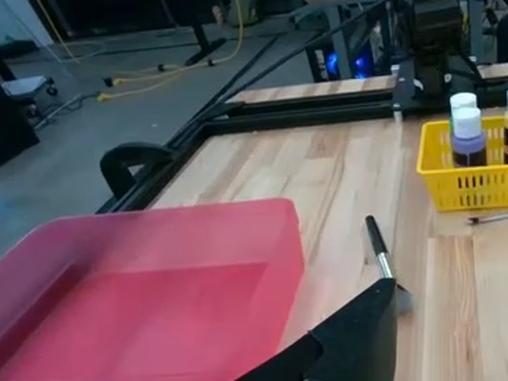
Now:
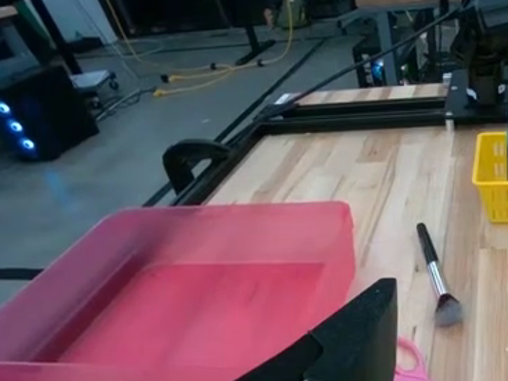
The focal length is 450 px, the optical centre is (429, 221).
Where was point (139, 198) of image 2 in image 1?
[89, 209]
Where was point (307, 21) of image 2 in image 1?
[259, 18]
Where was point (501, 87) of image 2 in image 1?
[447, 77]
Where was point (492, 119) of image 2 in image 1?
[439, 109]
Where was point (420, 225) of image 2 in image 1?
[368, 217]
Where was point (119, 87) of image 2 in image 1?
[58, 93]
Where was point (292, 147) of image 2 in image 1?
[239, 147]
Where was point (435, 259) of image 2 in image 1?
[384, 251]
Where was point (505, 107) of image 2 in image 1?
[449, 96]
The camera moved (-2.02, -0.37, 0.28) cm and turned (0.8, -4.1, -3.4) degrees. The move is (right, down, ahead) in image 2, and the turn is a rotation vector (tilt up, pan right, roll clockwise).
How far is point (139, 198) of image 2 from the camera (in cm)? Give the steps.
Match in image 1: (89, 209)
Lens distortion: small
With the camera's turn undone = (89, 209) rotated by (-0.8, 4.1, 3.4) degrees = (138, 197)
Parallax in x = 138 - 139 = -1 px, too small to triangulate
Estimated depth ≈ 236.5 cm
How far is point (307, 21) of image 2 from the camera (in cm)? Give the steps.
Match in image 1: (259, 18)
Lens distortion: small
With the camera's turn undone = (259, 18) rotated by (-0.8, 4.1, 3.4) degrees = (307, 22)
Parallax in y = 22 - 21 = 1 px, too small to triangulate
Estimated depth ≈ 469.5 cm
